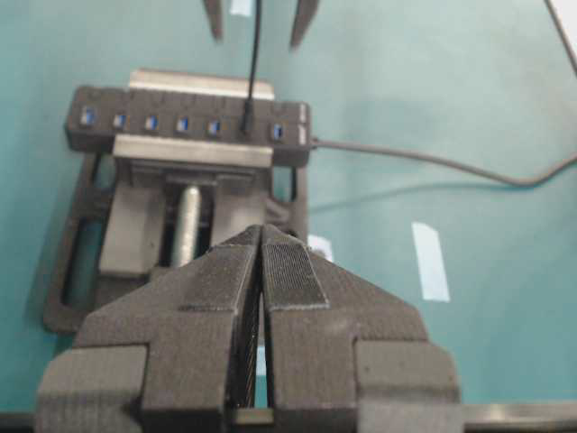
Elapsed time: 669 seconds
Kindly provide the distance between the spot at pixel (379, 44) and the USB located at (246, 120). Roughly is fine. Don't use digits.
Twenty-two centimetres
Depth estimate for the spot at pixel (344, 82), please. Roughly is fine. Don't use digits.
Forty-nine centimetres
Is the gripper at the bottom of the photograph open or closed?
The gripper appears to be closed or very nearly closed.
Please report the distance between the lens and the spot at pixel (489, 249). Roughly is fine. Don't use digits.
Forty centimetres
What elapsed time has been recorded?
The recorded elapsed time is 669 seconds.
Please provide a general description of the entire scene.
A dark, multi-port hub with blue sockets is held in the jaws of a metal vise on a blue-green surface. A black cable is plugged into the hub from above, and another cable leads away from its right end. Dark, ridged gripper fingers extend into the view from the bottom edge, and pale strips of tape are visible on the surface.
Say the depth of the USB located at (246, 120). Roughly is fine. Don't use digits.
Thirty-seven centimetres
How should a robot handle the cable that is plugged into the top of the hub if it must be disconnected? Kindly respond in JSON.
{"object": "plugged-in black cable", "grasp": "hold the rigid plug rather than the flexible cord", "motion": "pull straight out along the axis of the socket", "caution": "avoid twisting or bending the connector"}
